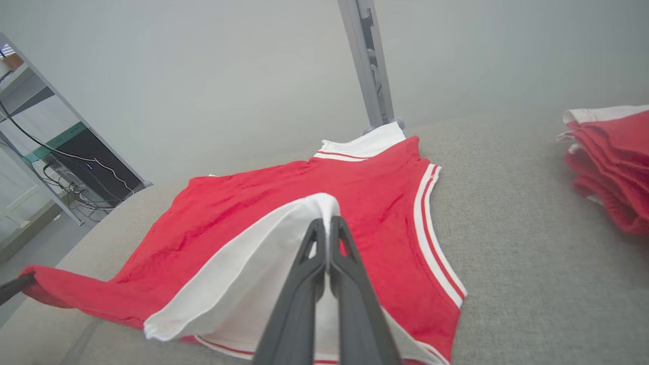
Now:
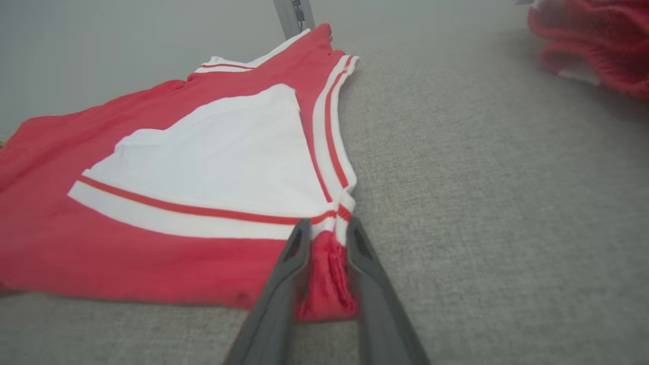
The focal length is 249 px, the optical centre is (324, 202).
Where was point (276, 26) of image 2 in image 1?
[358, 94]
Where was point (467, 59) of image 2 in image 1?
[522, 174]
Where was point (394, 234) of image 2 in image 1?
[469, 303]
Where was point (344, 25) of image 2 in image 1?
[415, 91]
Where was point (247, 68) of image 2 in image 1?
[355, 158]
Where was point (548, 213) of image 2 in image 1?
[558, 301]
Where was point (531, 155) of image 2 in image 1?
[555, 262]
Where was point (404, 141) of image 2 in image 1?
[475, 241]
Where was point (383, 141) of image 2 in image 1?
[460, 239]
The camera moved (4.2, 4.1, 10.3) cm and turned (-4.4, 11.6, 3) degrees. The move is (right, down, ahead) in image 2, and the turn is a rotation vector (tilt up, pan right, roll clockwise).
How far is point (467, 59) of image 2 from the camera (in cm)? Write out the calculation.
Same point in image 1: (522, 174)
Lens distortion: small
Corrected for the turn = (522, 174) rotated by (4.4, -11.6, -3) degrees = (450, 151)
Shift in y = 151 - 59 = 92 px
Pixels from centre = 151 - 202 = -51 px
Depth = (focal length * move down - pixels from centre * move ahead) / shift = (249 * 4.1 - (-51) * 10.3) / 92 = (1020.9 - (-525.3)) / 92 = 1546.2 / 92 = 16.8 cm
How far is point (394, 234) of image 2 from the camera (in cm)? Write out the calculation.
Same point in image 1: (469, 303)
Lens distortion: small
Corrected for the turn = (469, 303) rotated by (4.4, -11.6, -3) degrees = (409, 268)
Shift in y = 268 - 234 = 34 px
Pixels from centre = 268 - 202 = 66 px
Depth = (focal length * move down - pixels from centre * move ahead) / shift = (249 * 4.1 - 66 * 10.3) / 34 = (1020.9 - 679.8) / 34 = 341.1 / 34 = 10.0 cm
